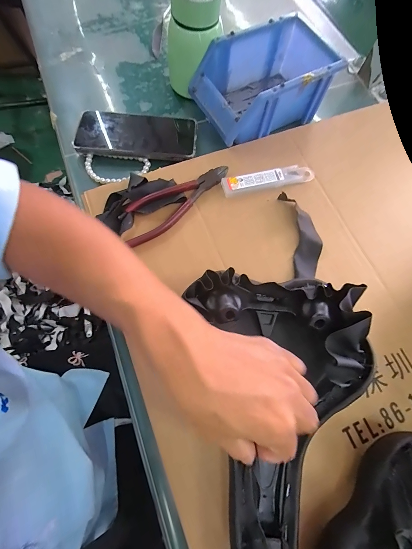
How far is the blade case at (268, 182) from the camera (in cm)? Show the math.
Opposite edges: (222, 188), (312, 171)
Real span ~ 12.0 cm
Span in pixels = sqrt((312 - 222)**2 + (188 - 171)**2) = 92 px
Focal length ~ 250 px
Depth = focal length * real span / span in pixels = 250 * 12.0 / 92 = 32.6 cm
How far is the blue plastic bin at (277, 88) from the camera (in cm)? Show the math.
Opposite edges: (195, 102), (339, 56)
Real span ~ 21.7 cm
Span in pixels = sqrt((339 - 195)**2 + (102 - 56)**2) = 151 px
Depth = focal length * real span / span in pixels = 250 * 21.7 / 151 = 35.9 cm
